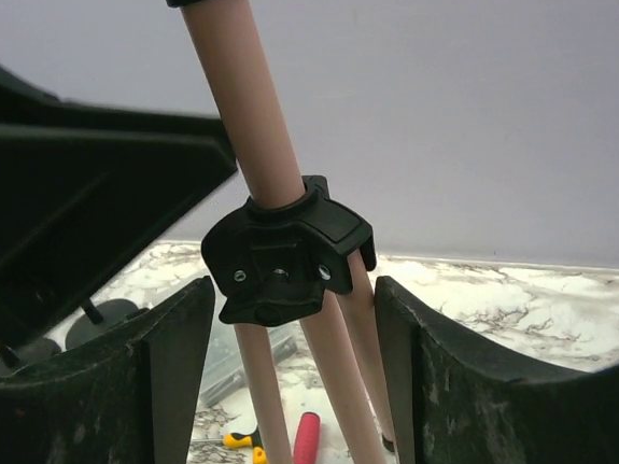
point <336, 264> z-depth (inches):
5.5
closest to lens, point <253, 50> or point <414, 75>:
point <253, 50>
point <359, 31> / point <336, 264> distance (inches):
16.3
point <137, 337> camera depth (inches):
3.6
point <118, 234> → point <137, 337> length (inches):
1.7
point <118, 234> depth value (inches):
4.9
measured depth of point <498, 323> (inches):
18.8
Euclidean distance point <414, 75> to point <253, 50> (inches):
15.8
